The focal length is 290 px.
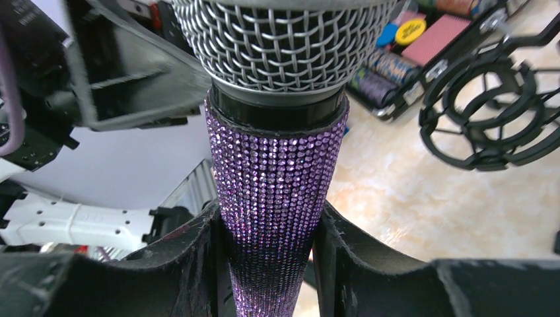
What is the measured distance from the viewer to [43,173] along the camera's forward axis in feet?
2.164

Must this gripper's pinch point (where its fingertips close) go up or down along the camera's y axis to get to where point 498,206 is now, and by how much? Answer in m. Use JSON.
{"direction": "down", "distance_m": 0.030}

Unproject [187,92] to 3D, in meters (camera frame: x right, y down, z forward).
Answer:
(-0.049, -0.036, 0.152)

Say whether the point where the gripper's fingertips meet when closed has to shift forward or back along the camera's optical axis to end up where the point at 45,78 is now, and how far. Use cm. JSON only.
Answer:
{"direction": "forward", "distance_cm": 7.8}

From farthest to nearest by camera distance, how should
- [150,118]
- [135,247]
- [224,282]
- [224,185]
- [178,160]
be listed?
[178,160], [135,247], [150,118], [224,282], [224,185]

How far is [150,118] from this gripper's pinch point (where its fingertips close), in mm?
86

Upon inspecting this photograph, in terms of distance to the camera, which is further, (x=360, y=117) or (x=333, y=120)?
(x=360, y=117)

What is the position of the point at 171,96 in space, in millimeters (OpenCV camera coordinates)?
(-60, -35, 156)

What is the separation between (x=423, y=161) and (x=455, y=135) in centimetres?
5.3

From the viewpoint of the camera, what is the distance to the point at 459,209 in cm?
33.4

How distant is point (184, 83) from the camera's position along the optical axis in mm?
152

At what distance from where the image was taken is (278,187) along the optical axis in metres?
0.083

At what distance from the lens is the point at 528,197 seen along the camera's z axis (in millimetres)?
299

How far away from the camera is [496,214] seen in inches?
12.17

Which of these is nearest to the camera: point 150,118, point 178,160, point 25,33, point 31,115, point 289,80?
point 289,80

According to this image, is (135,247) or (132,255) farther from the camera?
(135,247)

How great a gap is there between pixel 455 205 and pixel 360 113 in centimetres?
23.1

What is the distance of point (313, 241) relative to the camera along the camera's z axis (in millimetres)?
115

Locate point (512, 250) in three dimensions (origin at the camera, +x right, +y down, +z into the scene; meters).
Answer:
(0.235, 0.091, 0.286)

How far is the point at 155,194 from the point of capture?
2.638 ft

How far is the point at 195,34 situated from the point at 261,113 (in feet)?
0.074

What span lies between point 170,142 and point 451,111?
67.6 cm

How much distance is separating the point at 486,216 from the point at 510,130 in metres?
0.112

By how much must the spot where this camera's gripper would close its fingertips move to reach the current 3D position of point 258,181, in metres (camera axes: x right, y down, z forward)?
(-0.002, -0.015, -0.068)

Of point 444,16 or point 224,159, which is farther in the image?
point 444,16

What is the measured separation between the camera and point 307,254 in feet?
0.389

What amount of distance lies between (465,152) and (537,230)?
11.5cm
